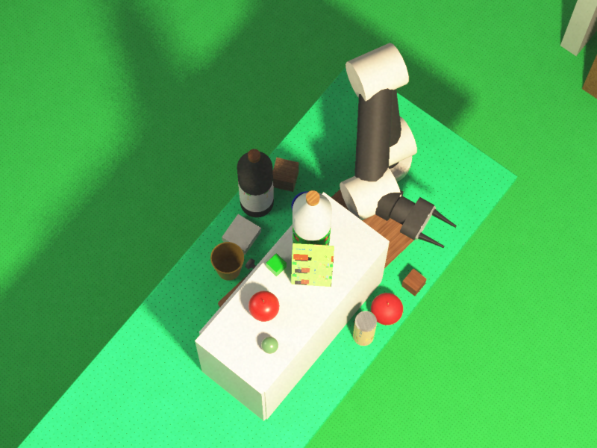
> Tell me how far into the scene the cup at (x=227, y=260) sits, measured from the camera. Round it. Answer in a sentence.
The distance between the lens and the cup at (x=227, y=260) is 3.6m.
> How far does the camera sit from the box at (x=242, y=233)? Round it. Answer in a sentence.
Relative to the camera, the box at (x=242, y=233) sits at a depth of 3.6m.
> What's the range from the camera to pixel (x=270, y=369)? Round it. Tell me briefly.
The distance between the lens and pixel (x=270, y=369) is 3.3m.
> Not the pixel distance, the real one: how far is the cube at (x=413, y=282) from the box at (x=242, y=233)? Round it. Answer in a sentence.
Measured point to point, the cube at (x=413, y=282) and the box at (x=242, y=233) are 0.5m apart.
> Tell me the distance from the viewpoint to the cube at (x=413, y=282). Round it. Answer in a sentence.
The distance from the camera to the cube at (x=413, y=282) comes out to 3.6m.
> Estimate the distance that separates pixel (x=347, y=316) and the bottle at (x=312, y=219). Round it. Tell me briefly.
The distance from pixel (x=347, y=316) to the bottle at (x=312, y=219) is 0.5m.
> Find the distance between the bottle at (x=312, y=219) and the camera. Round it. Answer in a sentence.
The camera sees the bottle at (x=312, y=219) at a depth of 3.1m.
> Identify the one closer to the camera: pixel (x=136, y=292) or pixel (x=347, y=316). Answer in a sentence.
Out of pixel (x=136, y=292) and pixel (x=347, y=316), closest to the camera is pixel (x=347, y=316).
